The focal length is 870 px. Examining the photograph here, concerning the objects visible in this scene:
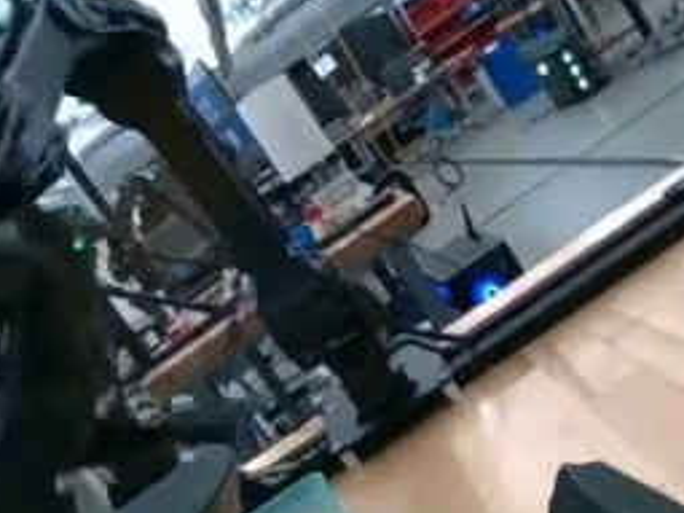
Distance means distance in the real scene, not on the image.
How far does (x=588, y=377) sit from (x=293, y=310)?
0.240 metres

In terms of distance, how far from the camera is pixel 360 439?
74.0cm

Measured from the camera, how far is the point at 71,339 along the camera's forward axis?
40.5cm

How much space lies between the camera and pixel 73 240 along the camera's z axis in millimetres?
423

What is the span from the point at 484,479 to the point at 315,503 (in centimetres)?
11.7

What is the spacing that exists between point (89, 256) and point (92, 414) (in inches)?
3.07

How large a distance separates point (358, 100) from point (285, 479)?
15.412 ft

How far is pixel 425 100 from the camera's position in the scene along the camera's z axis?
5372 mm

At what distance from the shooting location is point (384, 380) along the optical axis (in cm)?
76.1

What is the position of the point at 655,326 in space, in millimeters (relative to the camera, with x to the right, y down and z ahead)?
(228, 52, 640)

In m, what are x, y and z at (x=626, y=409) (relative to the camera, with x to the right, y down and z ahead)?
(0.180, 0.098, 0.553)

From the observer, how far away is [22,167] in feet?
1.360

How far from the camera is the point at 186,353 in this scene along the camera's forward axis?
2.007 meters

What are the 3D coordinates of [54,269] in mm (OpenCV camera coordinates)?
(-135, 7, 406)

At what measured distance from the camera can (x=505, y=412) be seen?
665 mm

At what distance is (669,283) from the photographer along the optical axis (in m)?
0.695
